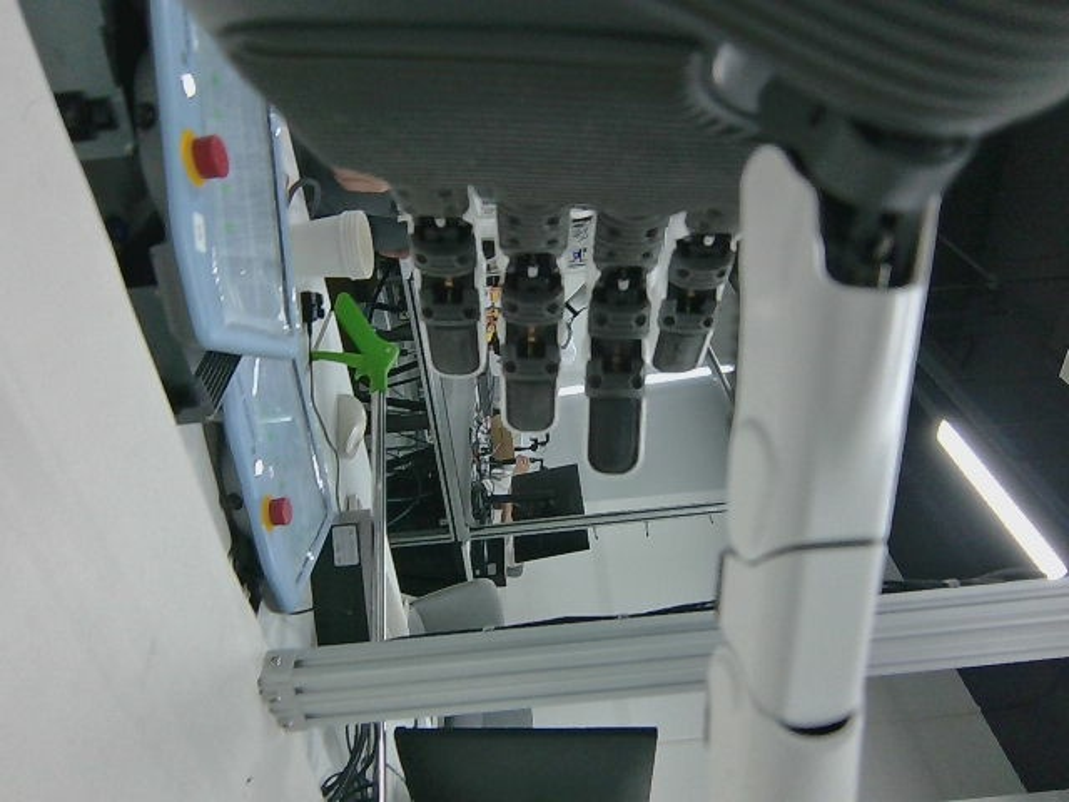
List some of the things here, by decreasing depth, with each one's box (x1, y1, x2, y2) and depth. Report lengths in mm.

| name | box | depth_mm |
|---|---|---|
| green plastic clamp | [311, 292, 399, 393] | 1106 |
| black monitor | [396, 727, 656, 802] | 972 |
| white paper cup | [291, 211, 374, 284] | 901 |
| aluminum profile beam | [261, 580, 1069, 728] | 591 |

